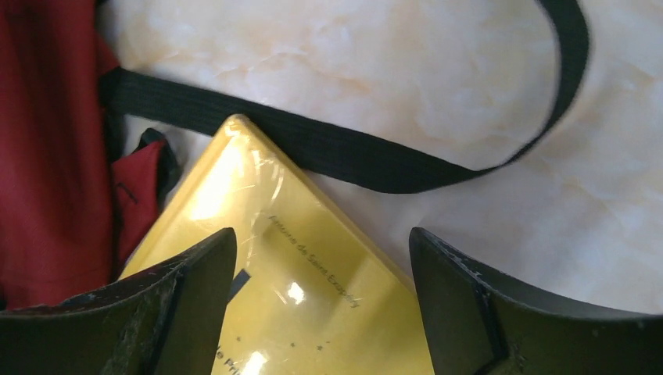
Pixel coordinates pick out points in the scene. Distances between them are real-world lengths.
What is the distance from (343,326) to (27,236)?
6.29 inches

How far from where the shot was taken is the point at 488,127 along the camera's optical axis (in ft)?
0.45

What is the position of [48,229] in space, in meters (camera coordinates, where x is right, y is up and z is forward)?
(-0.139, -0.019, 0.164)

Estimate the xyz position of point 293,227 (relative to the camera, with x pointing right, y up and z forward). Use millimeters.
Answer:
(-18, -18, 157)

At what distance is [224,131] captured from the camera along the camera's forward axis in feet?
0.53

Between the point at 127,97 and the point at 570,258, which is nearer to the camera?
the point at 570,258

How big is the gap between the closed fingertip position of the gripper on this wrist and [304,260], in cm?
1.7

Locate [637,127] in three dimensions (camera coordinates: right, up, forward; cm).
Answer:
(11.1, 2.3, 12.1)

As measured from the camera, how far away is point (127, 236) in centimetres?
18.8

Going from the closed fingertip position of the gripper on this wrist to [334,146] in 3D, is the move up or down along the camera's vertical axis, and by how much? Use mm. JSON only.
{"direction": "up", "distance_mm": 41}

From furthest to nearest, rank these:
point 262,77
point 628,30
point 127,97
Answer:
point 127,97, point 262,77, point 628,30

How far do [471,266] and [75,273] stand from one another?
19.0 centimetres

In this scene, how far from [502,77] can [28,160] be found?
21.6 centimetres

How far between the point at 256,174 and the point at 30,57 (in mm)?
129

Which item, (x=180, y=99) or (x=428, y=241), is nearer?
(x=428, y=241)

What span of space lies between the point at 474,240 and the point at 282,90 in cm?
11.2

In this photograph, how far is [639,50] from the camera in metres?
0.12

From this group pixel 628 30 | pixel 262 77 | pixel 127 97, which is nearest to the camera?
pixel 628 30

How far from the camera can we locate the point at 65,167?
172 millimetres

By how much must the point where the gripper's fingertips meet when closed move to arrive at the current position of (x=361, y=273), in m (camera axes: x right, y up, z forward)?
(0.017, -0.017, 0.002)

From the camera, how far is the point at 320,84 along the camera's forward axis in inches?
6.26

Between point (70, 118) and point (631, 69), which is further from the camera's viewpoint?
point (70, 118)

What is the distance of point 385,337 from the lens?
150 mm

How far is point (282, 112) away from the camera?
166 millimetres

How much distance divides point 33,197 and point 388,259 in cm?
17.2

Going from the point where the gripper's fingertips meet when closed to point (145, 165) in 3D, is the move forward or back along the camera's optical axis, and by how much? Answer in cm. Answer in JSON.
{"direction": "forward", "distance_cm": 3.2}

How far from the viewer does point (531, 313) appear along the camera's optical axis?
0.06 meters
